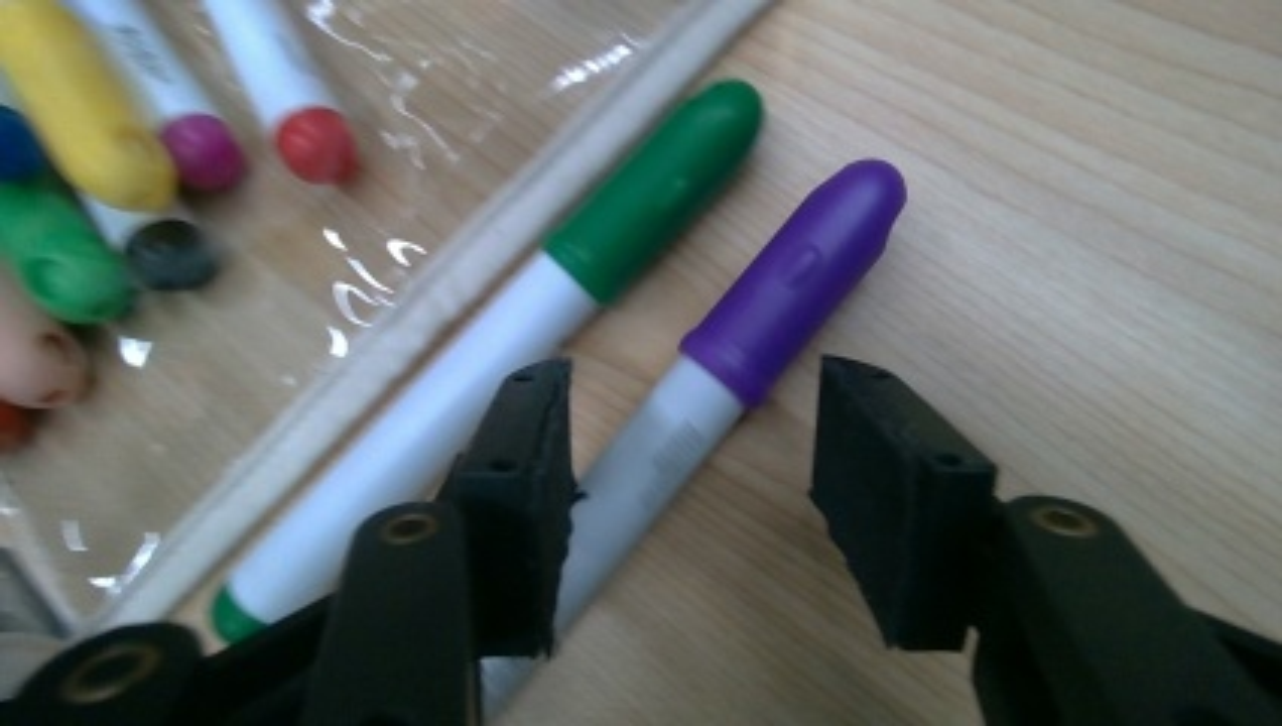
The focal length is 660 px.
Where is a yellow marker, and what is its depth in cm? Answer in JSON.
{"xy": [110, 155], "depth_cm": 12.1}
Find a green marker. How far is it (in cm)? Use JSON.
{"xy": [639, 210], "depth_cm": 11.4}
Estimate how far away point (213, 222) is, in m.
0.143
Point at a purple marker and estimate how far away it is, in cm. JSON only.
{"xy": [820, 252], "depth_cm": 10.9}
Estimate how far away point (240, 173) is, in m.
0.143
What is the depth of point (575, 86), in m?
0.137
